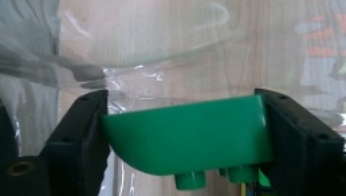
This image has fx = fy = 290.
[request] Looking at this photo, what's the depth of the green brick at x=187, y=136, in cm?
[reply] The depth is 8.4 centimeters.
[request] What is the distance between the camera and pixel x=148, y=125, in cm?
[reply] About 8.4 centimeters from the camera.
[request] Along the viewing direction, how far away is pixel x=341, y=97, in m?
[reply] About 0.190 meters.
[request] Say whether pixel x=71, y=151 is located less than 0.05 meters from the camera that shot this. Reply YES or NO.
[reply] NO.
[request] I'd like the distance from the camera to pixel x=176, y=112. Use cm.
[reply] Pixel x=176, y=112 sits about 8.5 centimeters away.
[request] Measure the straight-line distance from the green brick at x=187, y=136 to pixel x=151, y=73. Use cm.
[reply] Just about 12.2 centimeters.
